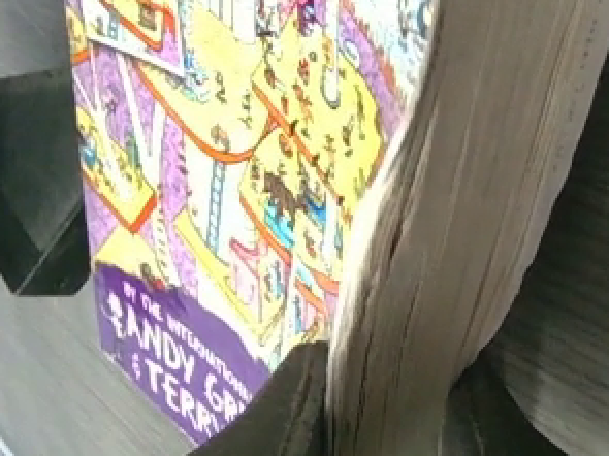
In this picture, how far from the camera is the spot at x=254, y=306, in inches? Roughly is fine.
7 in
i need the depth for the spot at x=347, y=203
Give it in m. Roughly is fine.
0.13 m
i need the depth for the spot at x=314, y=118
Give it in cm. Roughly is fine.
13 cm
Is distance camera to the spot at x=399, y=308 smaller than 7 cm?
no
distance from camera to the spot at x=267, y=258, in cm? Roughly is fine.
16 cm
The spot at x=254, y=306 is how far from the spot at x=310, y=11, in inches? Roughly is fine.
2 in
